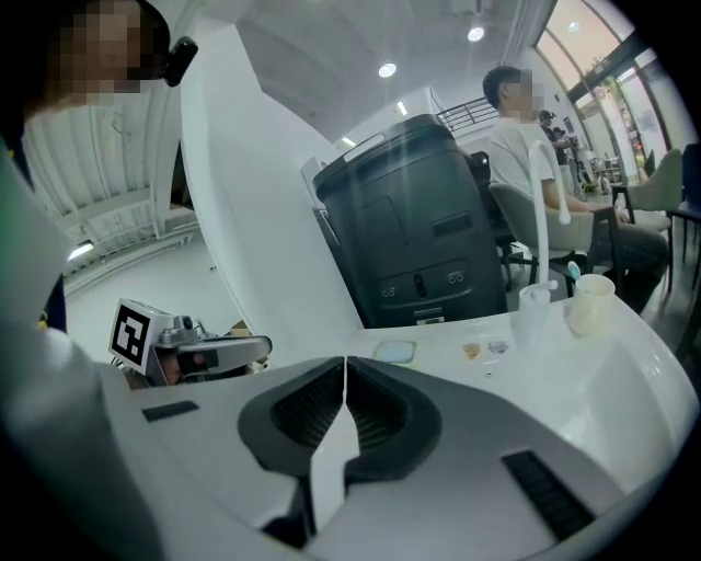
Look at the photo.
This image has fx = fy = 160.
What's the depth of the soap @ (395, 352) in this frame? -> 0.370 metres
Which one is deeper in the image, the point at (222, 261) or the point at (208, 322)? -> The point at (208, 322)
The point at (250, 174) to the soap @ (395, 352), how far? -> 0.544 metres
What is the direct line distance between the point at (211, 227) and the point at (262, 238)? -> 0.180 metres
